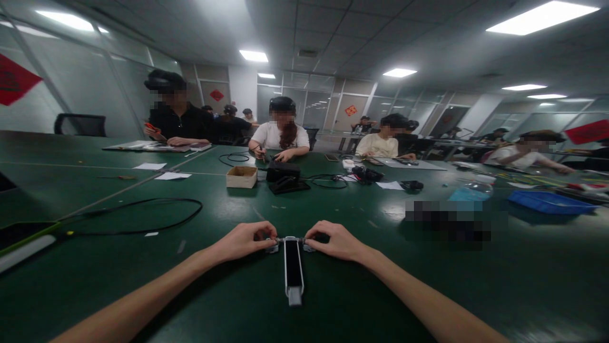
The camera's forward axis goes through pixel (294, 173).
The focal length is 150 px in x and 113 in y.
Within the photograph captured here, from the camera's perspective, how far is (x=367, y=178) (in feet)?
2.385

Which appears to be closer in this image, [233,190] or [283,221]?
[283,221]

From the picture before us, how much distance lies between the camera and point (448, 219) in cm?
40.5

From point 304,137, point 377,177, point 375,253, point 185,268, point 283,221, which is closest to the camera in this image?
point 185,268

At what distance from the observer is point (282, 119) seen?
3.442 ft

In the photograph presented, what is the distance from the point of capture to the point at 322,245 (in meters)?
0.302

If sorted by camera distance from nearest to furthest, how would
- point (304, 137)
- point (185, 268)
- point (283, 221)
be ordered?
point (185, 268) → point (283, 221) → point (304, 137)

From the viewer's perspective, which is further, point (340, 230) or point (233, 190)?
point (233, 190)

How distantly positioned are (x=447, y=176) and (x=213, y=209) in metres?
1.215

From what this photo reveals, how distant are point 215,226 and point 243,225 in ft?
0.405

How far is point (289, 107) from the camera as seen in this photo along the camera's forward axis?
1.010 m

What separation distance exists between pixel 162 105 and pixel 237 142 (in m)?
1.183

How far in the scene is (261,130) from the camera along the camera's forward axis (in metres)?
1.110

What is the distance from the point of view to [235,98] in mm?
3537

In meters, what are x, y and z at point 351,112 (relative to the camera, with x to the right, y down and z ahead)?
(1.697, -2.426, 4.521)

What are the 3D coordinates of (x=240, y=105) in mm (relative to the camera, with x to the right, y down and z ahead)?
(-1315, -2166, 3630)

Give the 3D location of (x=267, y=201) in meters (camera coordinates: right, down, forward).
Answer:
(-0.092, 0.121, 0.496)

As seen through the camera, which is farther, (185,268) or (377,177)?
(377,177)

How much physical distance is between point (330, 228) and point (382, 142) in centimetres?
135.9

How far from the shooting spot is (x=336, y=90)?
417.1 centimetres

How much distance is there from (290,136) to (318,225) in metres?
0.923

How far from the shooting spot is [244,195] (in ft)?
1.738

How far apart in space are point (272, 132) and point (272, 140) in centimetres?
7.3
